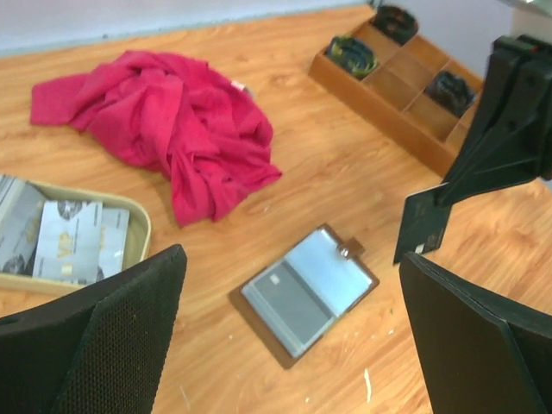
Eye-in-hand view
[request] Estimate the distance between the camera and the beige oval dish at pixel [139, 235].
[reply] About 40.1 cm.
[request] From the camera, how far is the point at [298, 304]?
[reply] About 41.6 cm.
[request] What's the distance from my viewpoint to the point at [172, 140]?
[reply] About 44.2 cm.
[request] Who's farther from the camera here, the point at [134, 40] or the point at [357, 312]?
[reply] The point at [134, 40].
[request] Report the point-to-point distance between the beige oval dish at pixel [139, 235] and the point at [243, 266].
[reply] About 12.1 cm.
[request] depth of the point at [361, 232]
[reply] About 51.0 cm.
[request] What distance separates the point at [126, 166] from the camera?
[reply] About 46.9 cm.
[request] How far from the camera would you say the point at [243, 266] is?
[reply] About 44.1 cm.
